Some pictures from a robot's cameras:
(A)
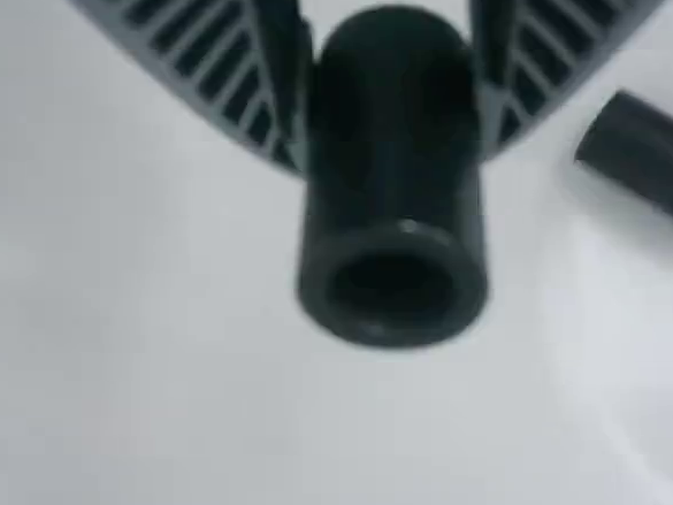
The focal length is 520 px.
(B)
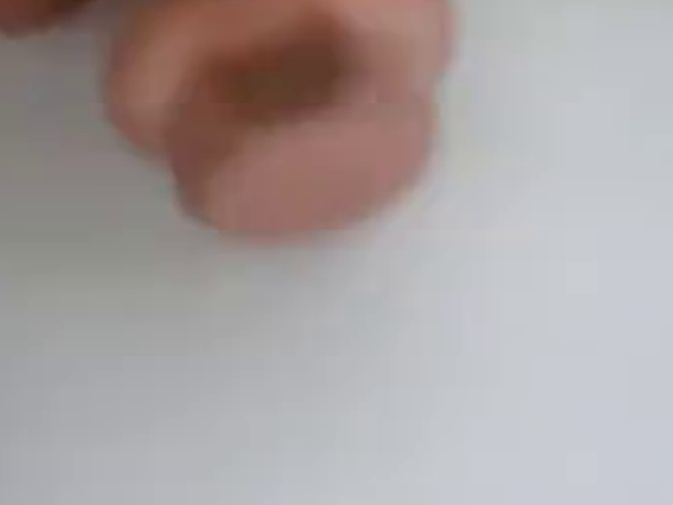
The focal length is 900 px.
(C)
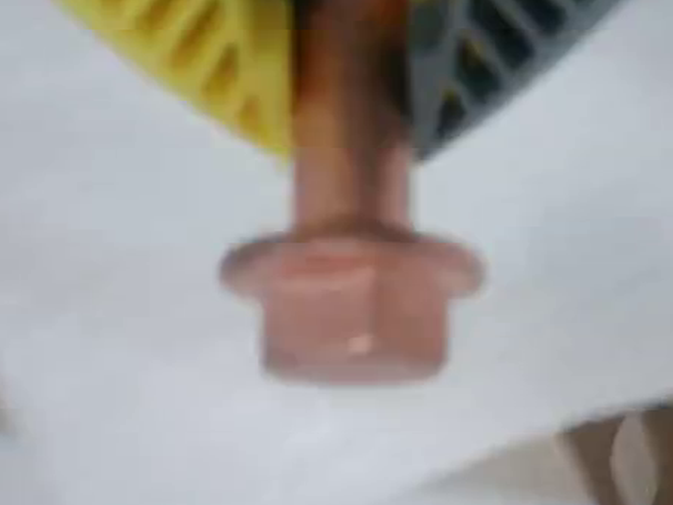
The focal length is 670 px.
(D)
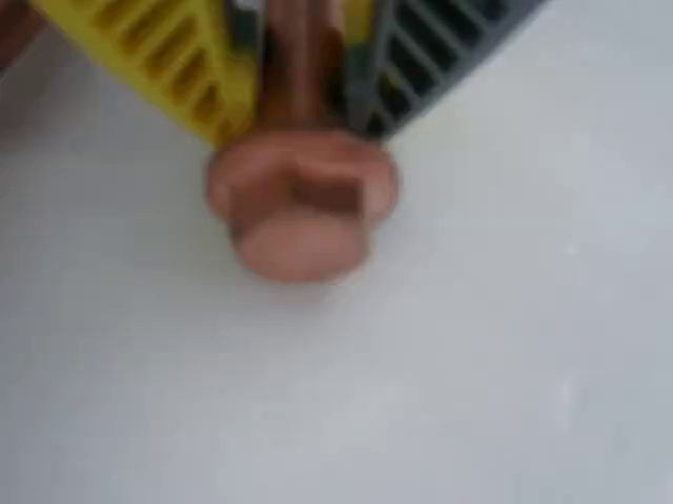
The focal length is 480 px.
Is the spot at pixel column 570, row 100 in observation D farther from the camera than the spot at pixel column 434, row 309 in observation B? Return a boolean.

false

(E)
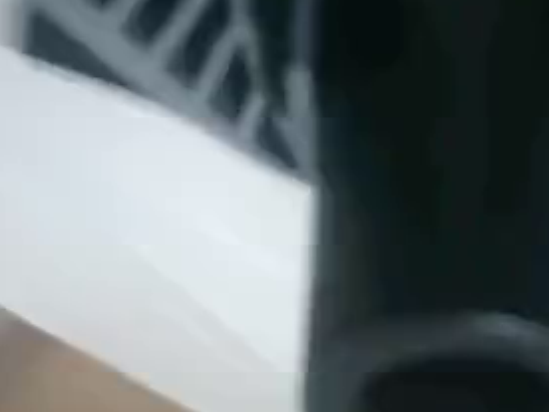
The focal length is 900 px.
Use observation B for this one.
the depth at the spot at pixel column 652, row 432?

152 mm

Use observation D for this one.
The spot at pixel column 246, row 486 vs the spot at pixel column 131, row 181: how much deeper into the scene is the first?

32 mm

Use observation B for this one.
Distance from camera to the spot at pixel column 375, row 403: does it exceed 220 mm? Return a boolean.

false

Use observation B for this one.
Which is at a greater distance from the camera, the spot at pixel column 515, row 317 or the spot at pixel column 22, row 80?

the spot at pixel column 515, row 317

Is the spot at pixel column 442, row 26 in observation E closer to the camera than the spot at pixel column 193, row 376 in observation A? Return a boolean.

true

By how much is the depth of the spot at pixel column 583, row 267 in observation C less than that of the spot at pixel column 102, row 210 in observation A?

40 mm

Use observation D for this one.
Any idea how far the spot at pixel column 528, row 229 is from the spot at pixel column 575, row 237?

13 mm

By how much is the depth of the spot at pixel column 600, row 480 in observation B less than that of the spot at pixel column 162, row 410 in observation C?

97 mm

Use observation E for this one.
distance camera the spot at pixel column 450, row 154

104 mm

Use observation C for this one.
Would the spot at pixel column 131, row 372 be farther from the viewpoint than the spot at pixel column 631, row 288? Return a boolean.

true

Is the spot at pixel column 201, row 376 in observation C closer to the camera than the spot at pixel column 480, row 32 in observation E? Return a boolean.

false

